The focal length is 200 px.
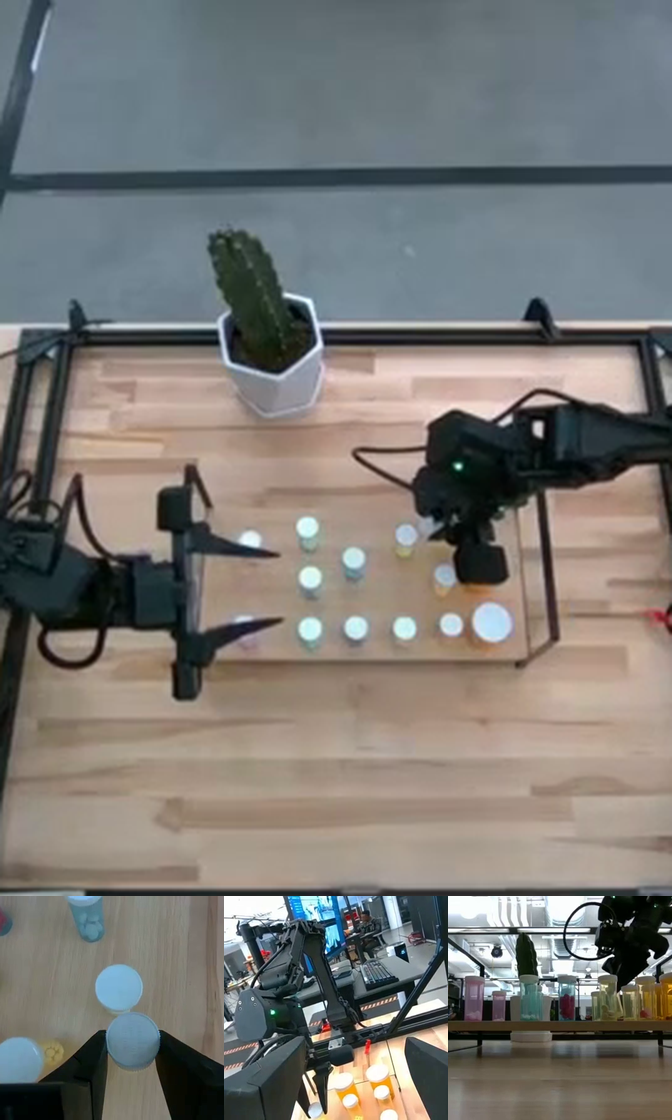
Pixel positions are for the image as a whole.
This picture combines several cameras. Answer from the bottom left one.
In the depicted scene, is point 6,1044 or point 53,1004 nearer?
point 6,1044

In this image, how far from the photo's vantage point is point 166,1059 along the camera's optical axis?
3.56 inches

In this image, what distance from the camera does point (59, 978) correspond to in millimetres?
174

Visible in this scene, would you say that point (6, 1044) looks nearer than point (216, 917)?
Yes

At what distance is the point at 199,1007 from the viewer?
0.21 meters

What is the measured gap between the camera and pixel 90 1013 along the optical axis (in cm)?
16.9

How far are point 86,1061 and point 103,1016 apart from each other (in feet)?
0.32

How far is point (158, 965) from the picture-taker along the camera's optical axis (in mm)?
174

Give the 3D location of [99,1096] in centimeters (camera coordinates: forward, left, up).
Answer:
(7.6, 0.5, -3.3)

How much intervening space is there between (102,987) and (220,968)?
6.67 inches

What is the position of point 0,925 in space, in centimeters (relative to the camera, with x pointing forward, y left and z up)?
(16.9, 9.3, 6.9)

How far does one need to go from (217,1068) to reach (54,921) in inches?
6.81

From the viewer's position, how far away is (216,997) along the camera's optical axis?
215 millimetres

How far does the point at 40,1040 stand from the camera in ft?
0.55

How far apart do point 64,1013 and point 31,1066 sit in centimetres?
7.0

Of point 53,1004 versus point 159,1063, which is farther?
point 53,1004

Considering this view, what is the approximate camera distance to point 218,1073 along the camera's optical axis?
6.4 centimetres
